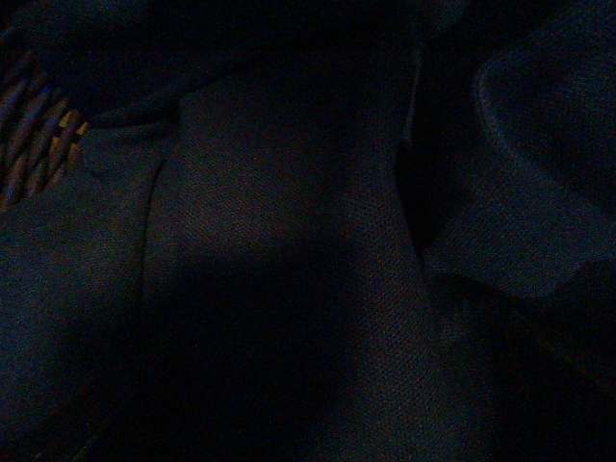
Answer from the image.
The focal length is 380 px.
[request] how about the spot at [331, 203], is it farther than 20 cm from the camera
[reply] no
[request] Looking at this photo, what's the depth of the spot at [348, 191] in cm? Leave out the unit.
[reply] 7.9
[request] Give the 3D distance separating the spot at [348, 191] and the spot at [161, 284]. (Unit: cm) Leave out the unit.
[reply] 5.5
[request] how far the spot at [283, 366] from the spot at [331, 203]
(Unit: cm) Leave out the unit.
[reply] 3.6
[request] Figure out whether the spot at [115, 432] or the spot at [161, 284] is nearer the camera.
[reply] spot at [115, 432]
[request] Give me the direct distance from the spot at [115, 432] to the spot at [316, 387]. (Unit: cm) Leave out the unit.
[reply] 3.7
